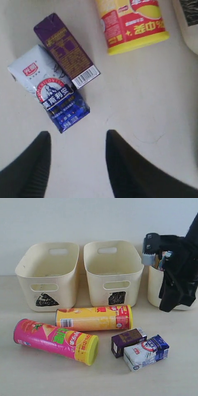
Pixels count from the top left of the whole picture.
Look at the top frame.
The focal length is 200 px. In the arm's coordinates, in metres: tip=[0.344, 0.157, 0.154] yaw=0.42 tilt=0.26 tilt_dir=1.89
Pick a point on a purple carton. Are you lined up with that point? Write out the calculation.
Purple carton: pixel (65, 49)
Where the gripper would land: (74, 108)
Offset right in the picture ≈ -0.011 m
Offset up in the picture ≈ 0.066 m
Picture right, in the arm's axes = (cos(yaw), sin(yaw)) = (cos(0.42), sin(0.42)) = (0.913, 0.408)
Picture up, in the arm's axes = (-sin(yaw), cos(yaw)) = (-0.408, 0.913)
Move = offset right × picture right + offset up × picture up = -0.011 × (0.913, 0.408) + 0.066 × (-0.408, 0.913) = (-0.037, 0.056) m
Target = tip + move = (0.344, 0.157) + (-0.037, 0.056) = (0.307, 0.213) m
Distance to move = √((-0.037)² + 0.056²) = 0.067 m
Lined up (within 0.02 m)? 0.067 ≥ 0.02, so no
